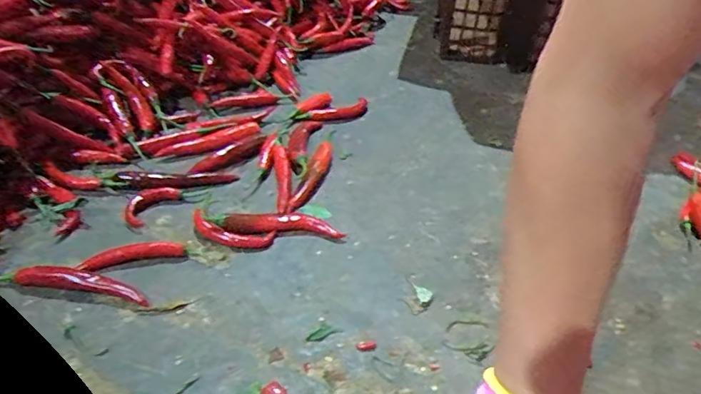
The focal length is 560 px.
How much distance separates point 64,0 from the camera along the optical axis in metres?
0.768

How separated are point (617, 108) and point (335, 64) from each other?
80.8 centimetres

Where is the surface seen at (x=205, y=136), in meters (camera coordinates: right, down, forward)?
(-0.206, -0.086, 0.799)

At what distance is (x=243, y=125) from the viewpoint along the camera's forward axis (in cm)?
82.0

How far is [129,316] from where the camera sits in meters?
0.551

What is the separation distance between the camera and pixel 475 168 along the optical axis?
0.798m

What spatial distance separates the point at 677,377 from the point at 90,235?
24.78 inches

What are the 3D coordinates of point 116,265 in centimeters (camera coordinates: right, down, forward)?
(-24.7, 7.2, 59.6)

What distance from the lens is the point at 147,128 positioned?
80.0 cm

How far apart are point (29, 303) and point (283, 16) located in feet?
2.195

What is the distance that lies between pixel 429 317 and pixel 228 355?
20.1 cm

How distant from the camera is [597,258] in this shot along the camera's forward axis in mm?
311

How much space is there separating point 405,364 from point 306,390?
0.095 m

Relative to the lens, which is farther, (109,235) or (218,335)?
(109,235)

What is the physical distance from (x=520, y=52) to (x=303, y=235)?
632 millimetres

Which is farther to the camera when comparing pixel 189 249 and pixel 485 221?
pixel 485 221

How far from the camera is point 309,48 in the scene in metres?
1.036

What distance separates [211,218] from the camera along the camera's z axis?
0.635 meters

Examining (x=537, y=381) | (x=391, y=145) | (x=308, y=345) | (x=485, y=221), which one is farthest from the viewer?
(x=391, y=145)

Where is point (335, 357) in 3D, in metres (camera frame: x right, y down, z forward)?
(-0.014, 0.149, 0.525)

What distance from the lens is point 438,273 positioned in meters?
0.623

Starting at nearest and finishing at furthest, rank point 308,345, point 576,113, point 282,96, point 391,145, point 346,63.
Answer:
1. point 576,113
2. point 308,345
3. point 391,145
4. point 282,96
5. point 346,63

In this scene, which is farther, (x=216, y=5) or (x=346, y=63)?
(x=346, y=63)
